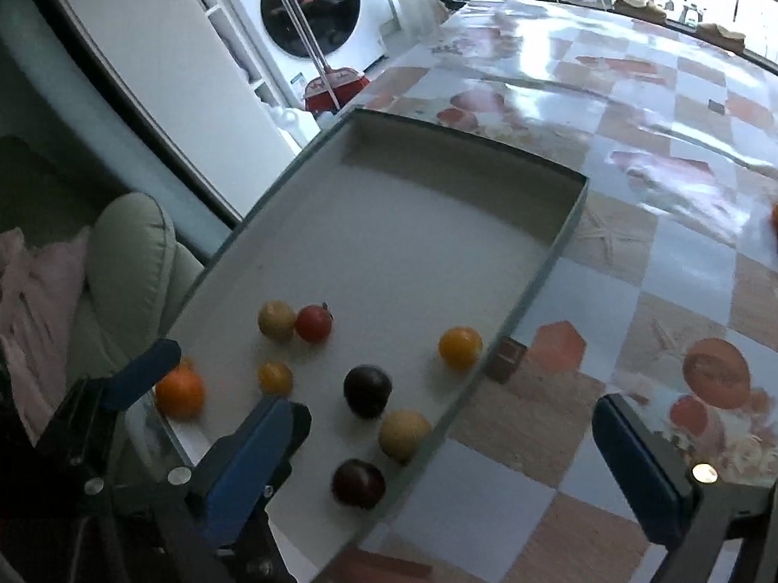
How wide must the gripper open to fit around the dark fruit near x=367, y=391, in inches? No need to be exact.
About 1 inch, judging by the image.
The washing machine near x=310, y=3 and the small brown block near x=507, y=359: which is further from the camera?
The washing machine, by depth.
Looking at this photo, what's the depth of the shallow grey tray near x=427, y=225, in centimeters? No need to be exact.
It's 25 centimeters away.
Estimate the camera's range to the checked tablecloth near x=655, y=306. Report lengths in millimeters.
Its depth is about 191 millimeters.
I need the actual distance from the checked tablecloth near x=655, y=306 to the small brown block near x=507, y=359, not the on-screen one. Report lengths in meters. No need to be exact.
The distance is about 0.10 meters.
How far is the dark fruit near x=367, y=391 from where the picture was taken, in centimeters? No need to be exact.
18 centimeters, roughly.
